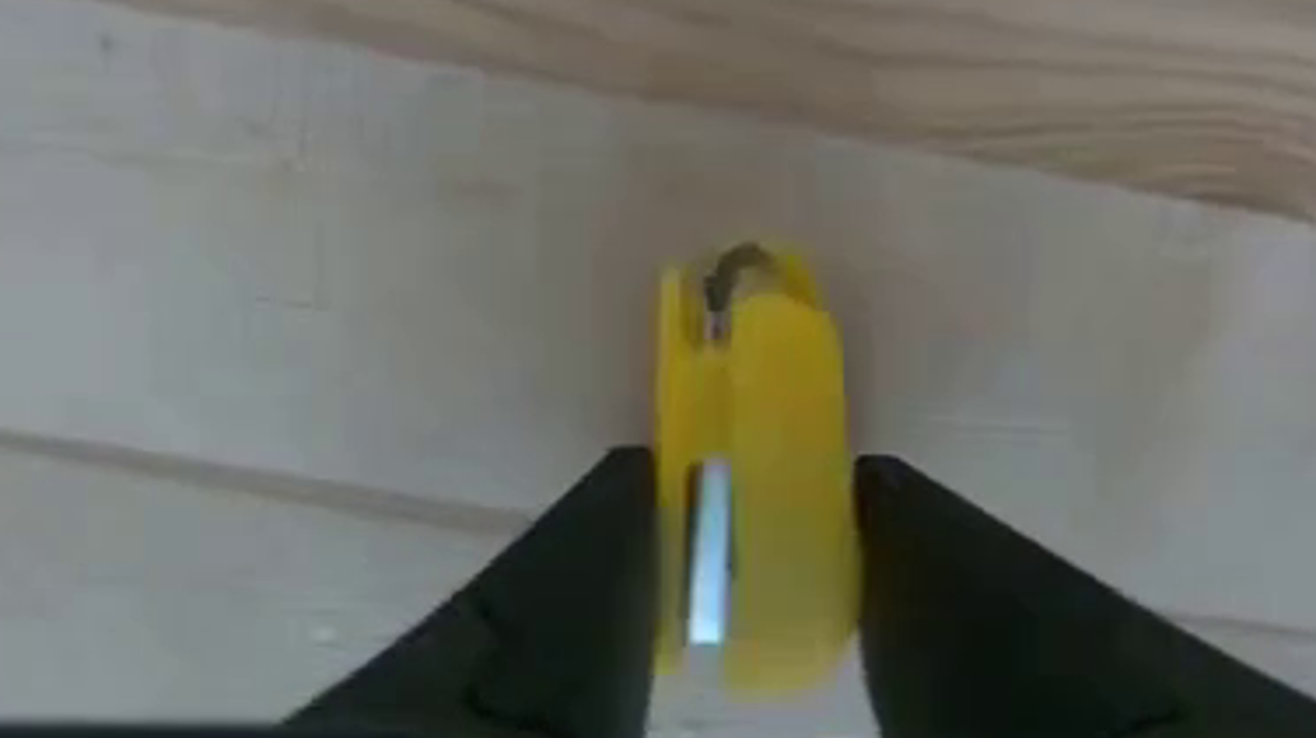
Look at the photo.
Query: Looking at this picture, how long is the small yellow stapler remover at (750, 473)? (Unit: centimetres) Roughly is fine. Digits only.
Result: 4
Query: narrower than 3 cm, the small yellow stapler remover at (750, 473)? True or false?
Result: true
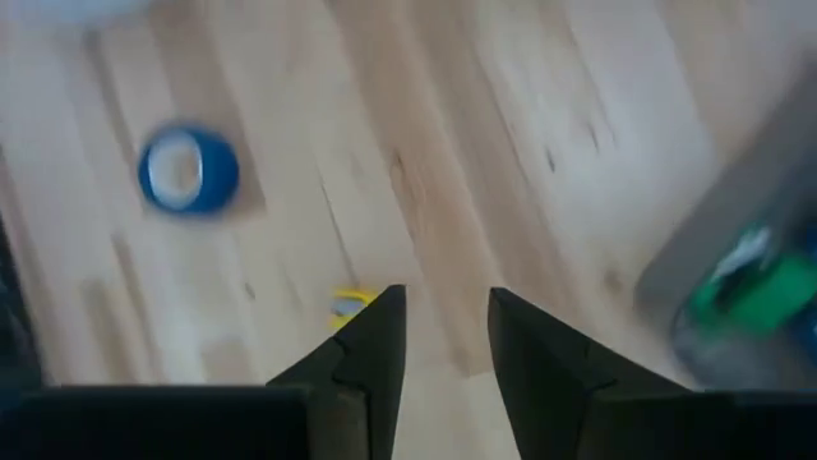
Query: narrower than 3.2 cm, the blue tape roll at (188, 169)? True or false?
Result: false
